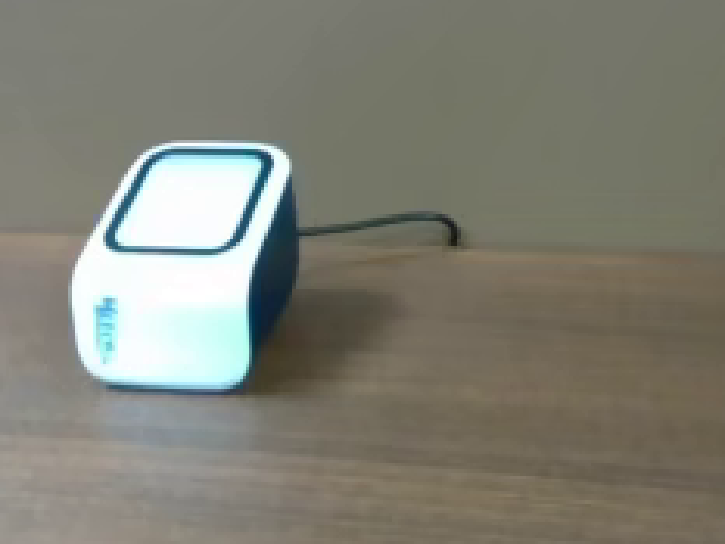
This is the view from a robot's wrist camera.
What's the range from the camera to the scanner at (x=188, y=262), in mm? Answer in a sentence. In camera coordinates, the scanner at (x=188, y=262) has a depth of 486 millimetres.
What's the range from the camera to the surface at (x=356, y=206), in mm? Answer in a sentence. In camera coordinates, the surface at (x=356, y=206) has a depth of 640 millimetres.
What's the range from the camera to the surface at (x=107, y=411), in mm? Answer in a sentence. In camera coordinates, the surface at (x=107, y=411) has a depth of 492 millimetres.
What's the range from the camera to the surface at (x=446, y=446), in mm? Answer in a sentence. In camera coordinates, the surface at (x=446, y=446) has a depth of 436 millimetres.
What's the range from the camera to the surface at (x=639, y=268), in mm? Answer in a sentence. In camera coordinates, the surface at (x=639, y=268) has a depth of 579 millimetres.
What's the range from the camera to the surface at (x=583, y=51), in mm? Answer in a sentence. In camera coordinates, the surface at (x=583, y=51) has a depth of 560 millimetres.
